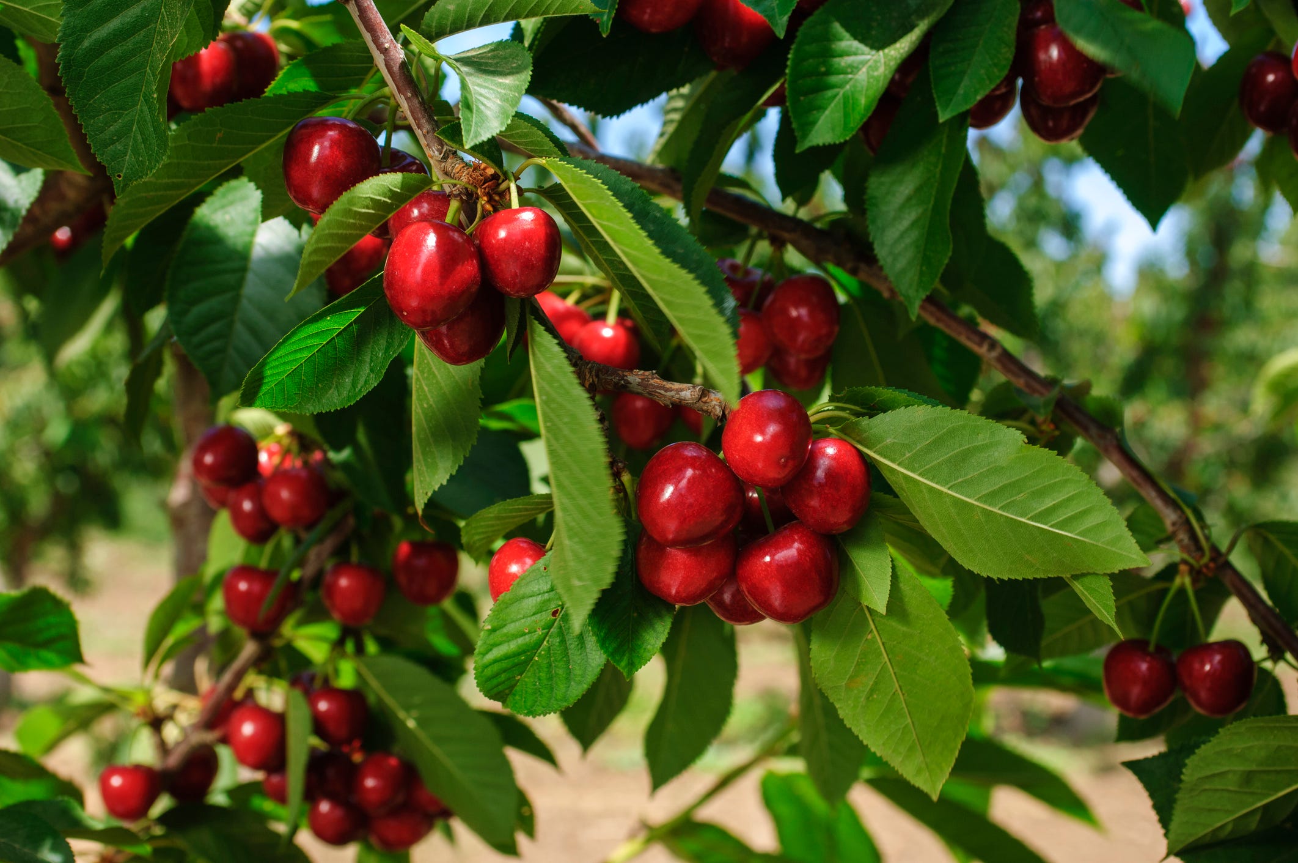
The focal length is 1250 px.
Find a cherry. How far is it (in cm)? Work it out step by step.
Position in the image: (431, 274)
Opposite edges: (414, 328), (447, 224)
Size in pixels = sqrt((447 - 414)**2 + (328 - 224)**2) = 109 px
Real size ~ 2.4 cm
Depth = focal length * real size / size in pixels = 1250 * 2.4 / 109 = 27.5 cm
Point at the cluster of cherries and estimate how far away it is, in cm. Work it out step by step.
Position in the image: (1190, 672)
Opposite edges: (1105, 677), (1257, 676)
Size in pixels = sqrt((1257 - 1105)**2 + (677 - 676)**2) = 152 px
Real size ~ 5.2 cm
Depth = focal length * real size / size in pixels = 1250 * 5.2 / 152 = 42.8 cm
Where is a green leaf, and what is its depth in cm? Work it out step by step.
Position in the image: (996, 495)
Opposite edges: (850, 422), (1141, 566)
Size in pixels = sqrt((1141 - 850)**2 + (566 - 422)**2) = 325 px
Real size ~ 7.7 cm
Depth = focal length * real size / size in pixels = 1250 * 7.7 / 325 = 29.6 cm
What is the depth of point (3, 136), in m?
0.35
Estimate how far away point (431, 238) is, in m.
0.28
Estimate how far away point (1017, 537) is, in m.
0.30
